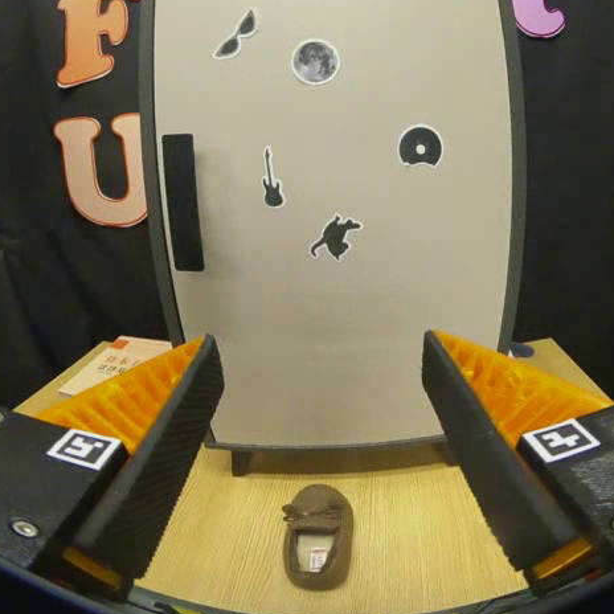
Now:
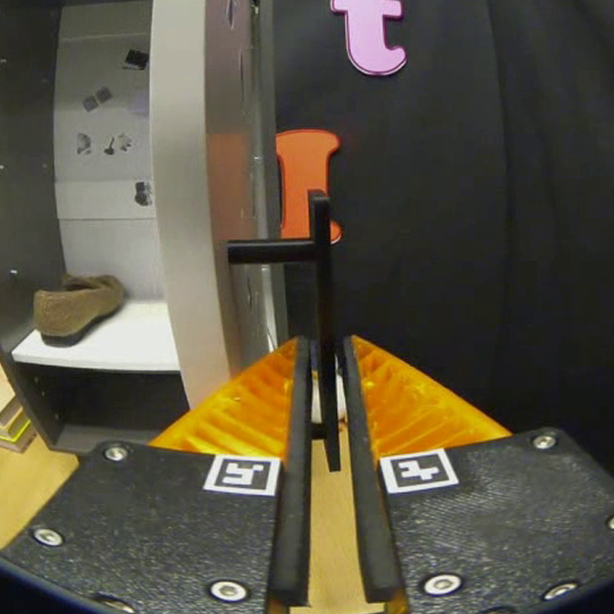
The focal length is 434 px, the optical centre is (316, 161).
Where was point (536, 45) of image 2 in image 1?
out of view
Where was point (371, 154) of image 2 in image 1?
[542, 117]
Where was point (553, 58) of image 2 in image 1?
out of view
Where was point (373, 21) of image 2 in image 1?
out of view
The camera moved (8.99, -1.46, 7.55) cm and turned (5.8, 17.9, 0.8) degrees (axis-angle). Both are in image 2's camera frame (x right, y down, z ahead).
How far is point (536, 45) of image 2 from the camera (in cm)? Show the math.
In image 1: out of view, so can't triangulate
Depth by eye ≈ 96.4 cm
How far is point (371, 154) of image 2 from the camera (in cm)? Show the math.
In image 1: (542, 117)
Lens distortion: too large to triangulate
Depth by eye ≈ 101.2 cm
